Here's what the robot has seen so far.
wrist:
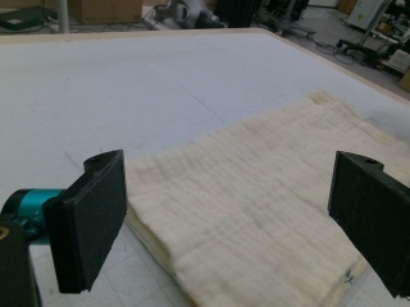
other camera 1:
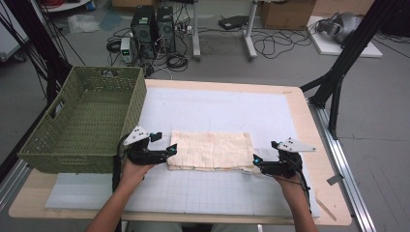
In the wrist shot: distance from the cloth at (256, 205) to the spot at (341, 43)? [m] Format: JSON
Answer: {"answer_m": 3.707}
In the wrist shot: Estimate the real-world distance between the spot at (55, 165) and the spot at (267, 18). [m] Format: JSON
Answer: {"answer_m": 3.507}
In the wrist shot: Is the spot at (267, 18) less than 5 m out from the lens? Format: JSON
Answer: {"answer": true}
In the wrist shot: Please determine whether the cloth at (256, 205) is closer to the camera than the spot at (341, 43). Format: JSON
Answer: {"answer": true}
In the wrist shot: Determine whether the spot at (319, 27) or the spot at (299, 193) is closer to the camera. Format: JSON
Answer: {"answer": "spot at (299, 193)"}
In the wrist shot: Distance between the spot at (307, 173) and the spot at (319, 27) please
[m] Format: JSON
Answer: {"answer_m": 4.323}
